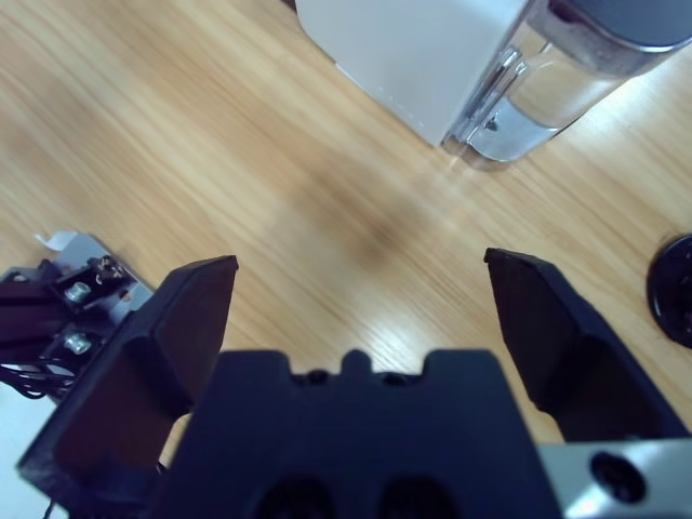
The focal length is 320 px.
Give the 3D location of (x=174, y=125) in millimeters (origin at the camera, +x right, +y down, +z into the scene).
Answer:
(-169, -140, 300)

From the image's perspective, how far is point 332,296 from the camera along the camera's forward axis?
11.56 inches

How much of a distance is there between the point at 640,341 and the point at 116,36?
22.93 inches

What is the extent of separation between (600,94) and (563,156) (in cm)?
13.8

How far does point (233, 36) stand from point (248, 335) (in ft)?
0.940

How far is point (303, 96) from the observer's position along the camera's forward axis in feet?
1.000

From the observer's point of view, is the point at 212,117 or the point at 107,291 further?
the point at 212,117

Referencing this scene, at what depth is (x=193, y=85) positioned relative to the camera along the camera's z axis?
0.303 m

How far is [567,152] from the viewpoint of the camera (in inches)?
12.06

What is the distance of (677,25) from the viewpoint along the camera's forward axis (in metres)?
0.137

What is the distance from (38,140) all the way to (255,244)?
0.769 ft

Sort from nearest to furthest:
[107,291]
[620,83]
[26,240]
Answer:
[620,83]
[107,291]
[26,240]

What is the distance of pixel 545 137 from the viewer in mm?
243

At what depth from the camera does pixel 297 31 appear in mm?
308

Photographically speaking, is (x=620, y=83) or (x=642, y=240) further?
(x=642, y=240)

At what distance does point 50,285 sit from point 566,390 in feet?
1.093

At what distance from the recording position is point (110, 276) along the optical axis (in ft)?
0.855

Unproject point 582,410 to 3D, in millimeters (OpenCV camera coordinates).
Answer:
(56, 33, 79)

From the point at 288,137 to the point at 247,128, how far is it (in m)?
0.040

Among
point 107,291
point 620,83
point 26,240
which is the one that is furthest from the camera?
point 26,240

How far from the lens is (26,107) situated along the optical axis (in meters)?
0.298

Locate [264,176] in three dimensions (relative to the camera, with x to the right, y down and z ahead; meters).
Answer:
(-0.085, -0.091, 0.299)

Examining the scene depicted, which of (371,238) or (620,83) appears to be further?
(371,238)
